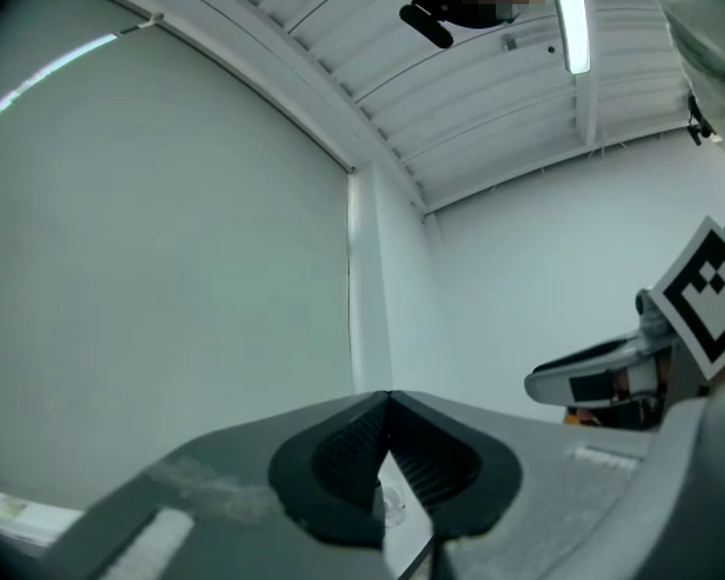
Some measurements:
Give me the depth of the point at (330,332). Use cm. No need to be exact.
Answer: Around 91 centimeters.
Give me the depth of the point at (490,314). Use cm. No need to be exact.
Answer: Around 147 centimeters.
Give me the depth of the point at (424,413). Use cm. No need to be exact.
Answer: Around 8 centimeters.
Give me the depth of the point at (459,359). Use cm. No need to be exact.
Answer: Around 151 centimeters.
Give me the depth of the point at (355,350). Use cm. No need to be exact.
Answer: Around 98 centimeters.
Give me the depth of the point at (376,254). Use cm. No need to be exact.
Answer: Around 109 centimeters.
